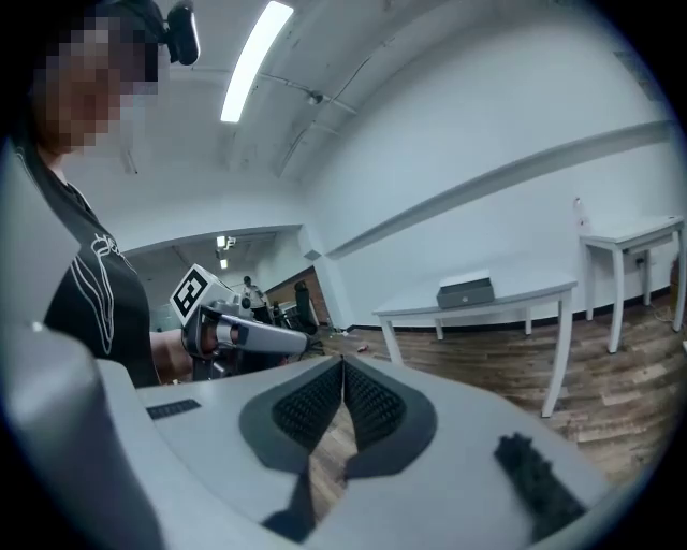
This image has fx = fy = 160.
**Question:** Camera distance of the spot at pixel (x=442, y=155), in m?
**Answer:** 1.134 m

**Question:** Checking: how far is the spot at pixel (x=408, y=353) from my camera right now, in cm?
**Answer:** 156.3 cm

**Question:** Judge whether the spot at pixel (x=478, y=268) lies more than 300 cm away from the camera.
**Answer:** nope

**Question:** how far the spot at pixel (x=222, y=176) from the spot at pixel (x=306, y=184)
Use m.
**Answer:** 1.367 m

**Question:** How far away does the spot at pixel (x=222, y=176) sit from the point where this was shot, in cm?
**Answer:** 185.1 cm

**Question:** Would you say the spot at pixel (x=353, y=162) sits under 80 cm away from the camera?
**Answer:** nope

